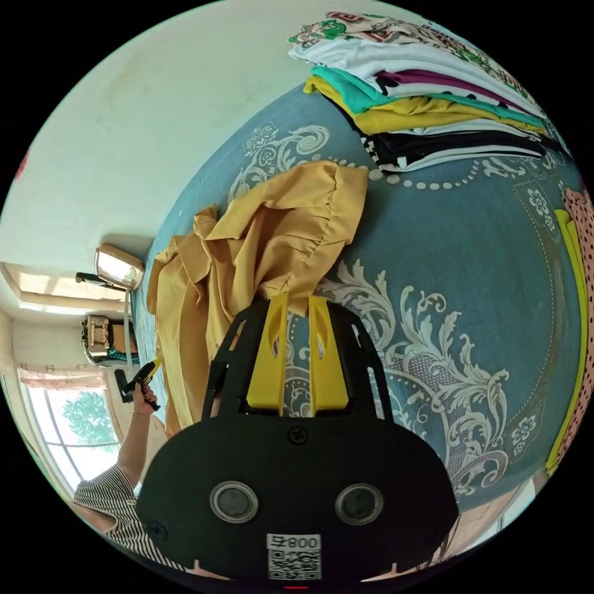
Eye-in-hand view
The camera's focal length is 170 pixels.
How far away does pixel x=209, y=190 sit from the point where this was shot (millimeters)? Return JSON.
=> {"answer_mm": 440}
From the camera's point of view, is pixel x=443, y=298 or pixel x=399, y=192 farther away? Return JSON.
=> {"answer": "pixel x=399, y=192"}
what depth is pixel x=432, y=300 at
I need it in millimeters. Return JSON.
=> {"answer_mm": 142}
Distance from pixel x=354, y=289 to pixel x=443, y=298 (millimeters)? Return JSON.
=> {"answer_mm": 97}
